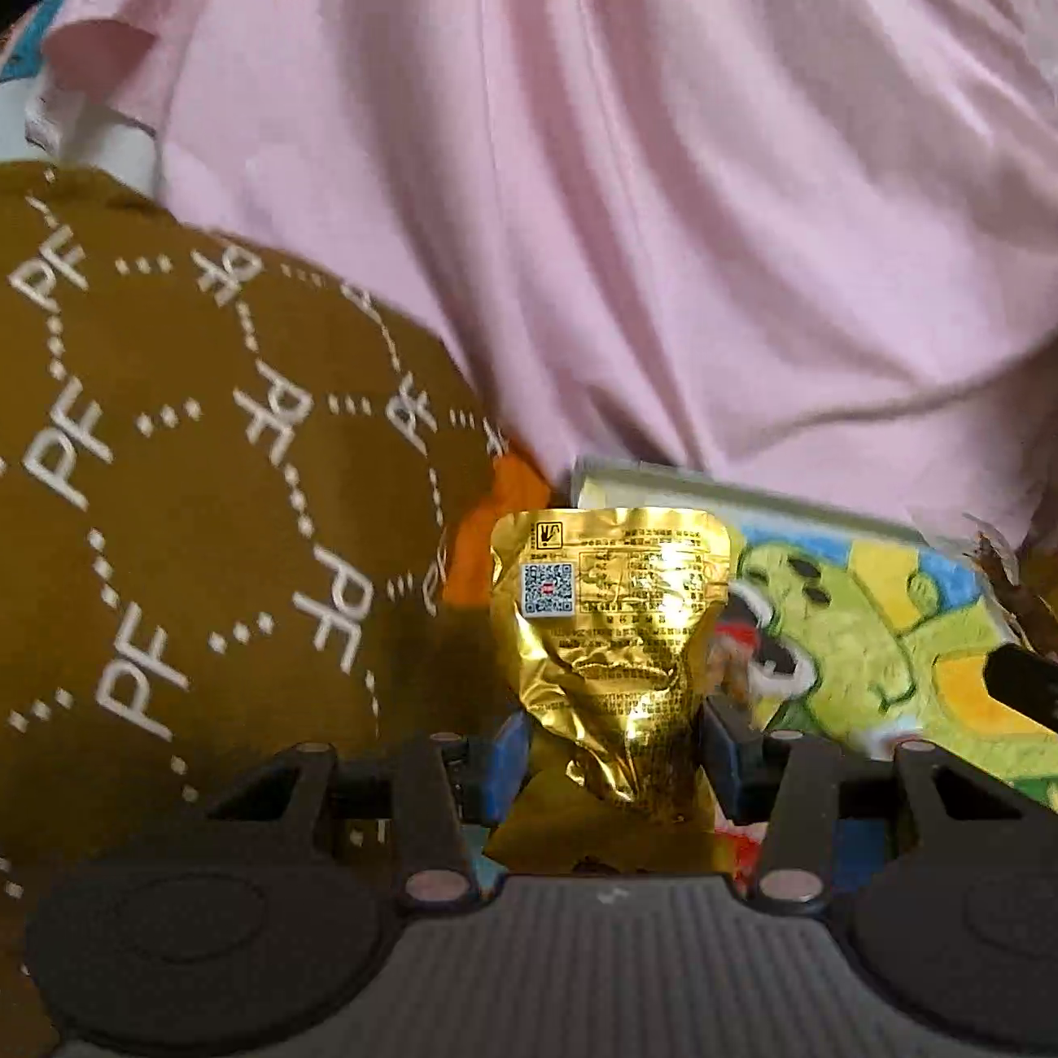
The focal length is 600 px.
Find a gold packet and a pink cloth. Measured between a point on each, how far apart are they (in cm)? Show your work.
Gold packet: at (608, 604), depth: about 14.6 cm
Pink cloth: at (802, 247), depth: about 32.3 cm
Gap in the image plane: about 23.7 cm
Depth gap = 32.3 - 14.6 = 17.7 cm
Total distance = sqrt(gap in the image plane^2 + depth gap^2) = sqrt(23.7^2 + 17.7^2) = 29.6 cm
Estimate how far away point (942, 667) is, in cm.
34.6
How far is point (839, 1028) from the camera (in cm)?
3.8
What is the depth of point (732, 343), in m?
0.343
